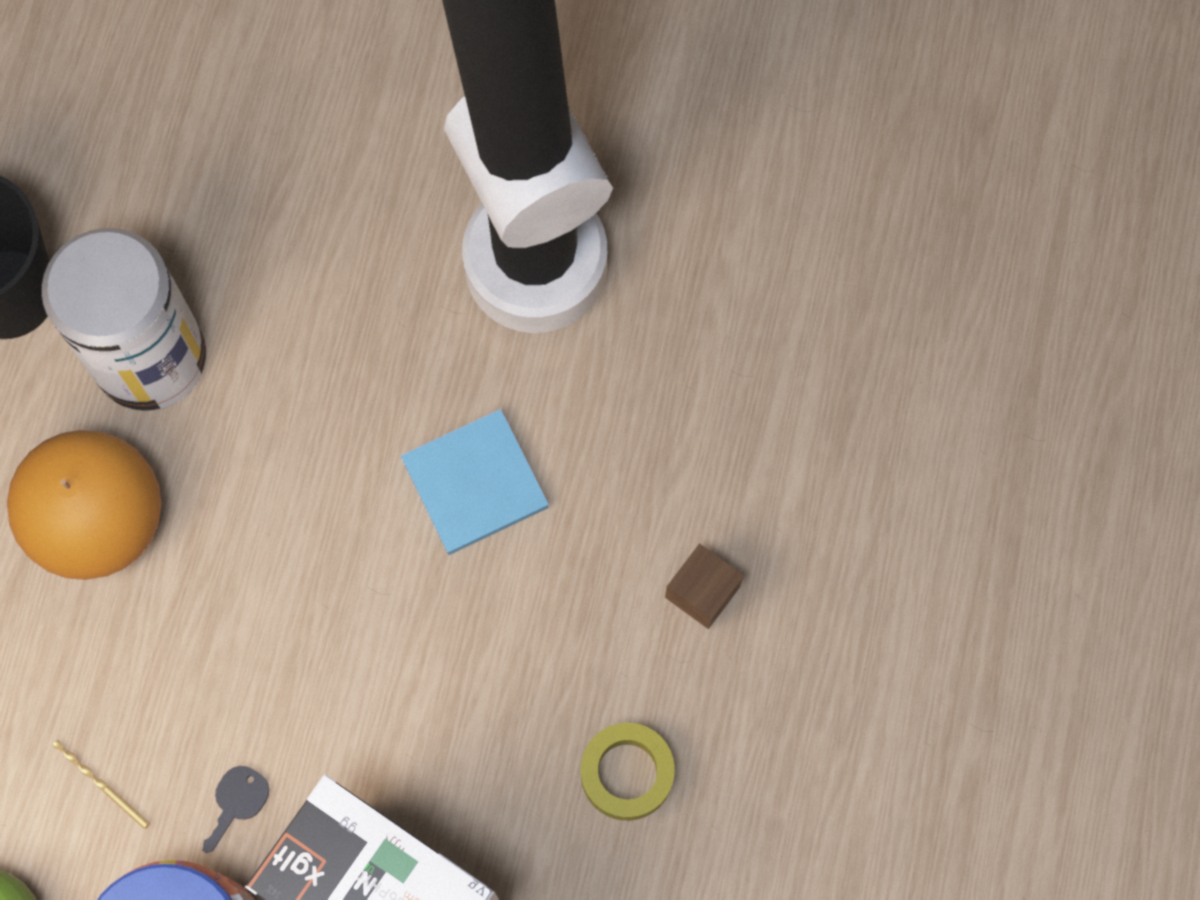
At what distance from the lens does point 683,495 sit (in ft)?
3.945

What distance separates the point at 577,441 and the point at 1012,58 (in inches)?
13.98

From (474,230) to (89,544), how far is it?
10.94 inches

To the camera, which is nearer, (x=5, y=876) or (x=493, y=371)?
(x=5, y=876)

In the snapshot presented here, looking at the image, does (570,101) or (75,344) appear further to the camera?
(570,101)

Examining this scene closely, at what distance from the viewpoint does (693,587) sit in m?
1.157

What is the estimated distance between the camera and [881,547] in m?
1.194

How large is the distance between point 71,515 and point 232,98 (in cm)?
29.2

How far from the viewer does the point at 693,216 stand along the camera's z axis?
4.100ft

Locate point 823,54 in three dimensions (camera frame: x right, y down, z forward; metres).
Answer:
(0.135, -0.238, 1.279)

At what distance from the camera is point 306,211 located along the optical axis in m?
1.250

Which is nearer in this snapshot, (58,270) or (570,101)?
(58,270)

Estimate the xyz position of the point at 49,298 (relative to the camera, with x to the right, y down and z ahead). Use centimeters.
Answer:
(-28.7, -7.9, 110.5)

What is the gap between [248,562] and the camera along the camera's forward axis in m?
1.191

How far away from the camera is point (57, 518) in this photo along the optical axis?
1.123 metres

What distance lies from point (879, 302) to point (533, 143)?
0.984 ft

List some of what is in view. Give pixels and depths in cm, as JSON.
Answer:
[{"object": "key", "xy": [237, 800], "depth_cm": 115.1}]

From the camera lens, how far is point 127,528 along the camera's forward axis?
1.135 metres
